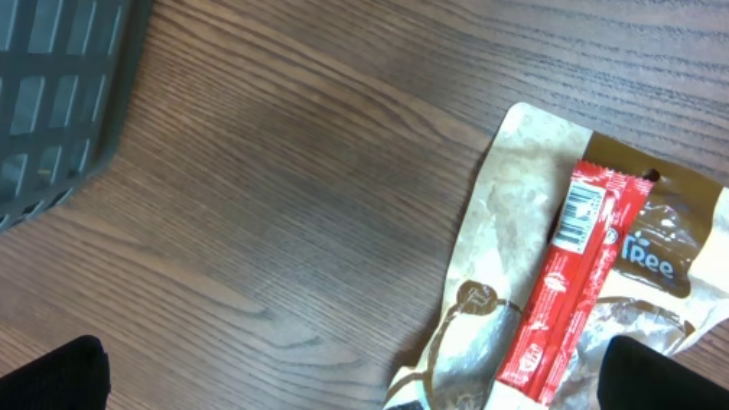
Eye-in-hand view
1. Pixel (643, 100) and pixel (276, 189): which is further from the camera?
Pixel (276, 189)
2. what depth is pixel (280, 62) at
Approximately 26.8 centimetres
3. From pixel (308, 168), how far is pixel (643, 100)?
Approximately 18.3 centimetres
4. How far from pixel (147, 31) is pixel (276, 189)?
Approximately 12.3 centimetres
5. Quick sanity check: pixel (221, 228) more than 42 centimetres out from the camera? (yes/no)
No
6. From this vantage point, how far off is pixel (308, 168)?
Approximately 28.0 centimetres
